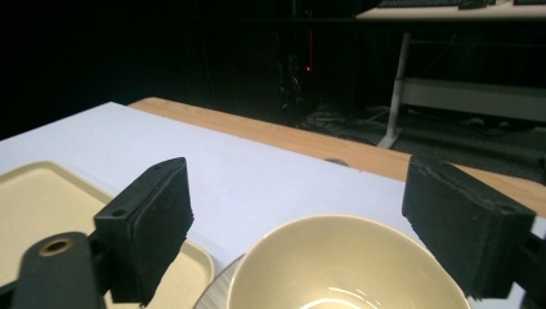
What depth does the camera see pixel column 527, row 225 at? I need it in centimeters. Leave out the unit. 6.1
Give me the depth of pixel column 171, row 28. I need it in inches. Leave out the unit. 53.2
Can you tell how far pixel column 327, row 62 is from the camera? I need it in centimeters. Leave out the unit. 188.4
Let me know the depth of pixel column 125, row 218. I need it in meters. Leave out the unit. 0.060
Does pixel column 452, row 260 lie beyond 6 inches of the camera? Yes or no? No.
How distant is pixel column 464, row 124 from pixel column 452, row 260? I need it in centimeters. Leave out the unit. 206.5
